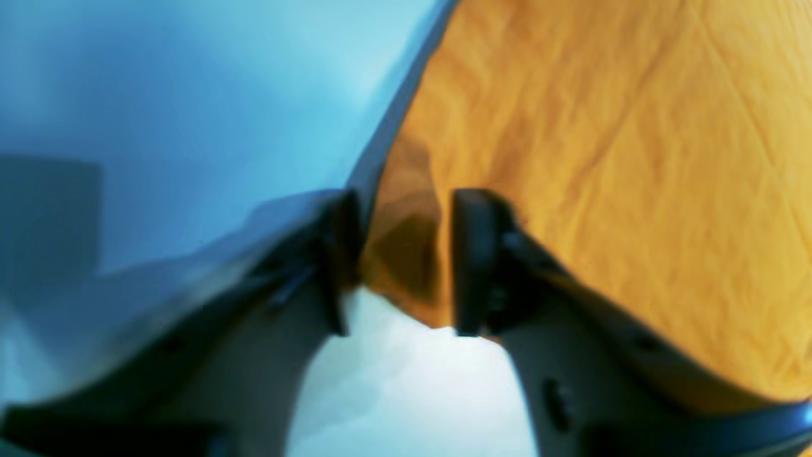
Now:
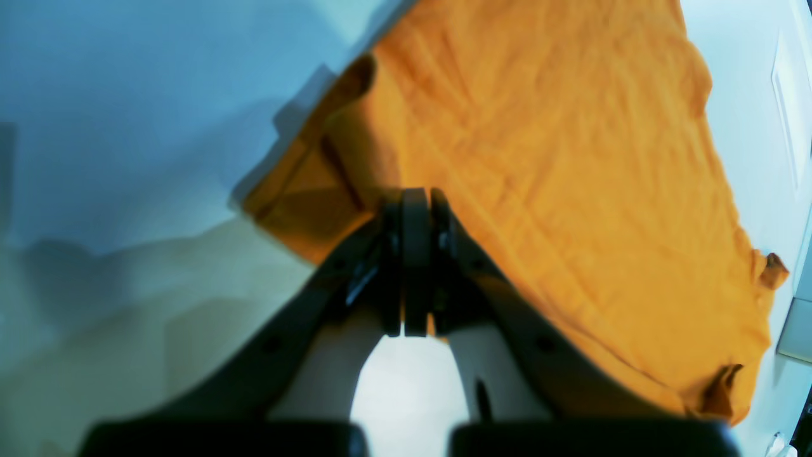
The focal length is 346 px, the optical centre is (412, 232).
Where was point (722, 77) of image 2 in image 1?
out of view
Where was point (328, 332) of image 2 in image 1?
on the gripper
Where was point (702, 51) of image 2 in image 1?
out of view
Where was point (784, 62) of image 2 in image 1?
out of view
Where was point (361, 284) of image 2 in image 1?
on the gripper
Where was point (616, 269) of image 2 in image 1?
[798, 98]
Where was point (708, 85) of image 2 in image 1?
out of view
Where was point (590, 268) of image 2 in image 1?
[771, 90]
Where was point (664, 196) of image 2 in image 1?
out of view
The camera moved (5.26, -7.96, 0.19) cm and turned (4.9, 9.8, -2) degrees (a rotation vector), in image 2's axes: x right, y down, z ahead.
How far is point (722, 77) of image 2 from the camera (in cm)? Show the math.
In image 1: out of view, so can't triangulate
Depth by eye ≈ 29.3 cm
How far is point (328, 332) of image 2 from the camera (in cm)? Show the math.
In image 1: it moves with the camera, so can't triangulate
Depth by eye ≈ 7.2 cm
